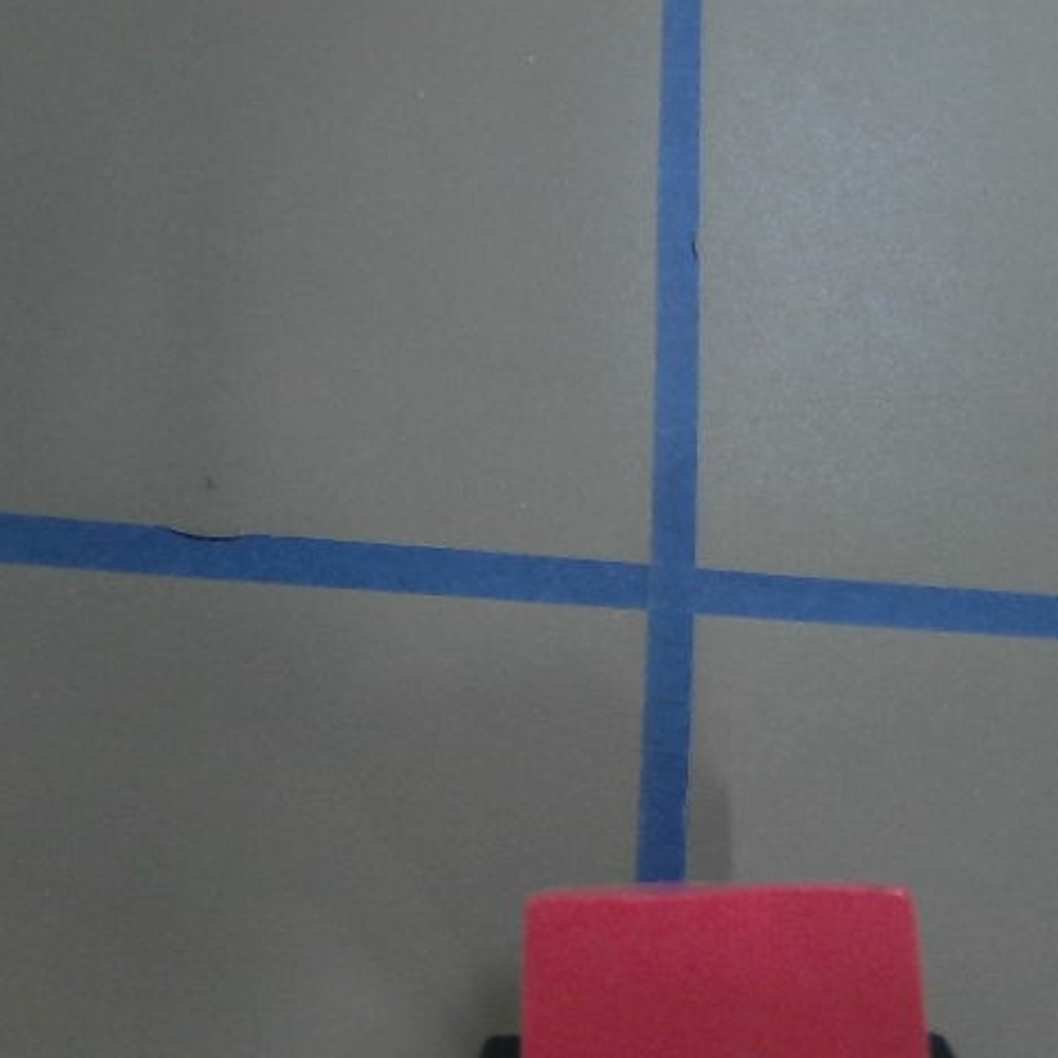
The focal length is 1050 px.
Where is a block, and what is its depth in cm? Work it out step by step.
Location: (653, 968)
Edge pixels: (524, 971), (919, 971)
Apparent size = 919 - 524 = 395 px
Actual size ≈ 5.7 cm
Depth = focal length * actual size / apparent size = 1050 * 5.7 / 395 = 15.2 cm
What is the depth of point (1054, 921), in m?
0.217
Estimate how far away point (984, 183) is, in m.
0.262
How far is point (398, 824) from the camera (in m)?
0.204
